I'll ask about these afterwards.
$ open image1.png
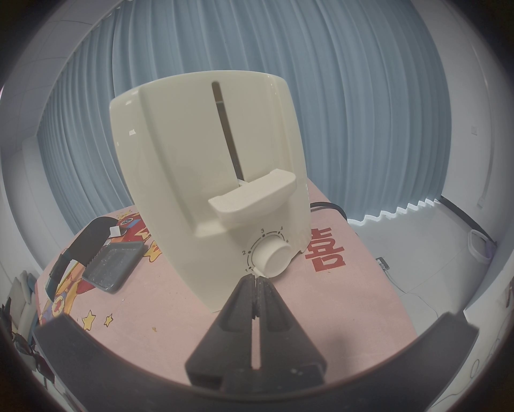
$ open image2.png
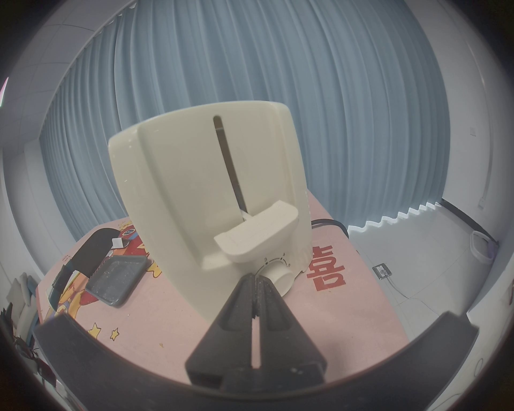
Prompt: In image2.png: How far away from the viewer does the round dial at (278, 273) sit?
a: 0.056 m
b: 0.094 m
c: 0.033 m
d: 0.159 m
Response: b

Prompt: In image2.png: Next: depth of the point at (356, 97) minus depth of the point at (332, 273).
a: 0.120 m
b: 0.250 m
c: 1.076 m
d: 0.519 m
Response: d

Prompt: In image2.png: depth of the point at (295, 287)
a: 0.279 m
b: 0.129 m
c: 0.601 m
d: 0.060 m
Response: b

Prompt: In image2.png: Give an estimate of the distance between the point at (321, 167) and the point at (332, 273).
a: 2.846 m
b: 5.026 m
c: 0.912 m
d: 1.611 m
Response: c

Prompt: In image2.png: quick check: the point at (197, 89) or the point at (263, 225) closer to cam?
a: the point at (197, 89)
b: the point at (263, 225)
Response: b

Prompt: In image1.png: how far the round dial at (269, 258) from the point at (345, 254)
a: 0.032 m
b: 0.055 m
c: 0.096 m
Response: c

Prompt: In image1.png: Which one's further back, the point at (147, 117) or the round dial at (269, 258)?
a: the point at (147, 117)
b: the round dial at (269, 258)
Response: b

